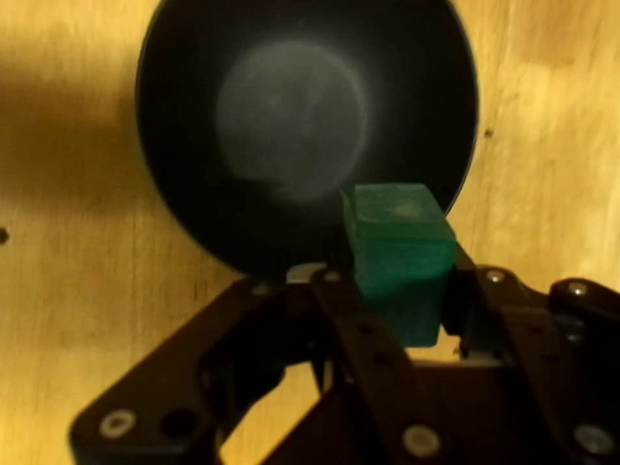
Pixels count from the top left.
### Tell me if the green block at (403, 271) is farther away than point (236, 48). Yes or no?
no

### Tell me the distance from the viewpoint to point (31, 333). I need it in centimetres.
27.2 cm

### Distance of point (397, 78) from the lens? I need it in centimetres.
28.6 cm

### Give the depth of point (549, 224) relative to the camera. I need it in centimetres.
35.0 cm

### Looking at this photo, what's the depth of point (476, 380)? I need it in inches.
3.7 in

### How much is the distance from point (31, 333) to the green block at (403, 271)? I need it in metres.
0.235 m

